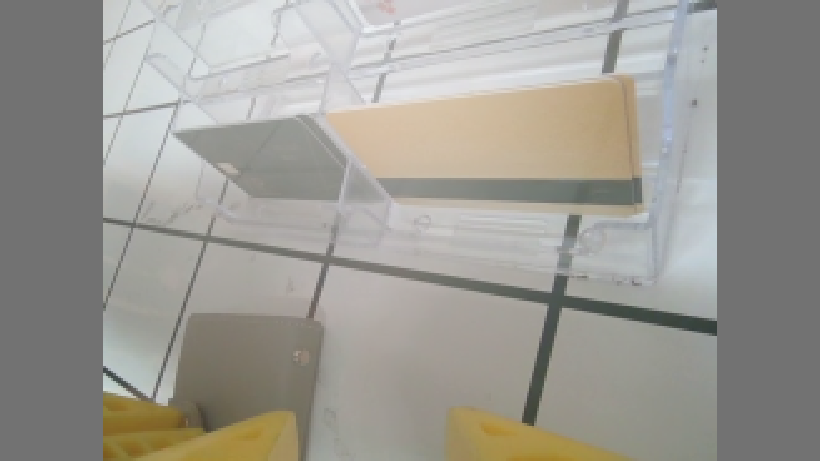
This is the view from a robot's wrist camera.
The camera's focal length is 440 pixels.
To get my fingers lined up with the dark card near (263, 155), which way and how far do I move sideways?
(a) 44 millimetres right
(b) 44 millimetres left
(b) 44 millimetres left
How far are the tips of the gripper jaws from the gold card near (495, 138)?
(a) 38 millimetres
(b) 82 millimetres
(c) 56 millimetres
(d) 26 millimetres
(b) 82 millimetres
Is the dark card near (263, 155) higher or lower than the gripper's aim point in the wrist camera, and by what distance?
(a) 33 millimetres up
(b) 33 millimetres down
(a) 33 millimetres up
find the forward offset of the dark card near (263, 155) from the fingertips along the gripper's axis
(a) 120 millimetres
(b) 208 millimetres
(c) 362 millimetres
(a) 120 millimetres
